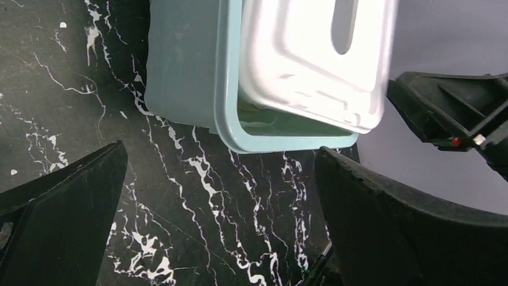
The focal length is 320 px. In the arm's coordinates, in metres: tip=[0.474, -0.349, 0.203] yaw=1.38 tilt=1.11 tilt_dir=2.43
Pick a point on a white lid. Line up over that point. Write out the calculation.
White lid: at (318, 21)
Spot straight below the gripper: (71, 133)
Error right in the image ≈ 0.128 m
Error up in the image ≈ 0.092 m
Image right, in the arm's axes = (cos(yaw), sin(yaw)) = (cos(1.38), sin(1.38)) = (0.190, 0.982)
Image up, in the arm's axes = (-sin(yaw), cos(yaw)) = (-0.982, 0.190)
Move = error right × image right + error up × image up = 0.128 × (0.190, 0.982) + 0.092 × (-0.982, 0.190) = (-0.066, 0.143) m
Goal = tip + move = (0.474, -0.349) + (-0.066, 0.143) = (0.408, -0.206) m
Distance to move = √((-0.066)² + 0.143²) = 0.157 m
Lined up before the move (within 0.02 m)? 0.157 ≥ 0.02, so no
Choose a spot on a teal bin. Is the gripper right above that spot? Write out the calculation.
Teal bin: at (192, 74)
Spot straight below the gripper: (71, 133)
Error right in the image ≈ 0.053 m
Error up in the image ≈ 0.048 m
Image right, in the arm's axes = (cos(yaw), sin(yaw)) = (cos(1.38), sin(1.38)) = (0.190, 0.982)
Image up, in the arm's axes = (-sin(yaw), cos(yaw)) = (-0.982, 0.190)
Move = error right × image right + error up × image up = 0.053 × (0.190, 0.982) + 0.048 × (-0.982, 0.190) = (-0.037, 0.061) m
Goal = tip + move = (0.474, -0.349) + (-0.037, 0.061) = (0.437, -0.288) m
Distance to move = √((-0.037)² + 0.061²) = 0.071 m
Lined up (within 0.02 m)? 0.071 ≥ 0.02, so no
